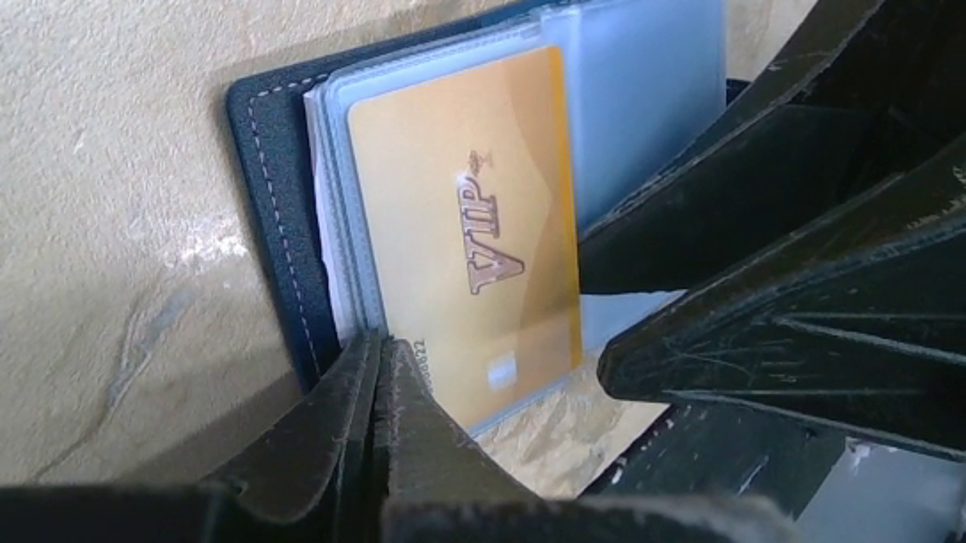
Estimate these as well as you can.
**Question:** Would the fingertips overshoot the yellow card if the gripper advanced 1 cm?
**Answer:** No

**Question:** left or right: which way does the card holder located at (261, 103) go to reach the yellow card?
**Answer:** Right

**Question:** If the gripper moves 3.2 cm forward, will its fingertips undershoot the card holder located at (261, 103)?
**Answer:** No

